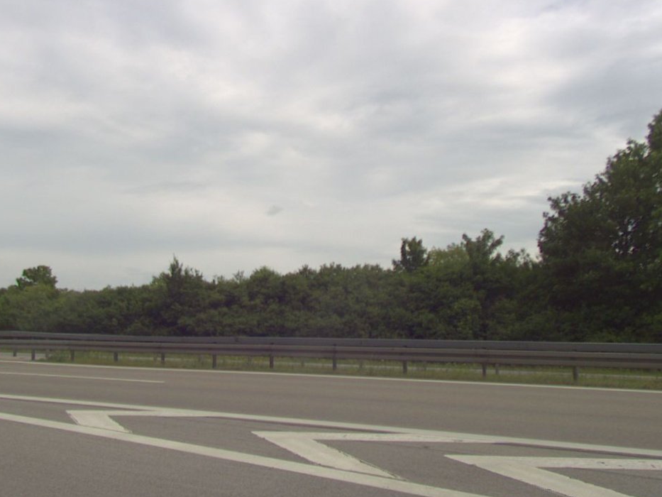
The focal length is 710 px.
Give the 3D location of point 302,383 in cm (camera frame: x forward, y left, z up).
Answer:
(1591, 67, -298)

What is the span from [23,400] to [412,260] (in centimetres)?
3327

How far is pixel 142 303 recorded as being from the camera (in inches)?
1874

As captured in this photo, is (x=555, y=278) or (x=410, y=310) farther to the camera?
(x=410, y=310)

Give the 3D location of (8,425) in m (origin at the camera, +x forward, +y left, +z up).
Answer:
(8.96, 4.34, -2.31)

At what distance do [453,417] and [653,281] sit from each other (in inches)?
1046

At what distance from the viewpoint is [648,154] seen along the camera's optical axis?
35.2m

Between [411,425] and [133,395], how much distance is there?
565cm

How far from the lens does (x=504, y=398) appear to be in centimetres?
1294

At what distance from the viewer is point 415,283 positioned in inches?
1592

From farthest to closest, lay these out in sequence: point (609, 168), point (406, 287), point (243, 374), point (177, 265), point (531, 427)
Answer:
point (177, 265) > point (406, 287) > point (609, 168) > point (243, 374) > point (531, 427)

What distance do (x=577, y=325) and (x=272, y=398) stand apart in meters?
29.6

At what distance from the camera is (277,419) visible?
969 centimetres

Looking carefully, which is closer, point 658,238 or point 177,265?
point 658,238

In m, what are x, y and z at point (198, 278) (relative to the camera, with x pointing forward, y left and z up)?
(45.63, 8.74, -1.91)

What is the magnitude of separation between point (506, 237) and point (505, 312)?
4.86 meters

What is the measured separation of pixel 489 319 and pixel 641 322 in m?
7.09

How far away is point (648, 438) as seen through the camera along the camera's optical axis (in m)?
8.62

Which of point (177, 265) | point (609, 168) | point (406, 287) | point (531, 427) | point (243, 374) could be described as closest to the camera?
point (531, 427)

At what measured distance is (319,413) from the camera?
10.4 metres

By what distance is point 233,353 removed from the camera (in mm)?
20242

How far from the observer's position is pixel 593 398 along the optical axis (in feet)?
42.5

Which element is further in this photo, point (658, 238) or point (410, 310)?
point (410, 310)
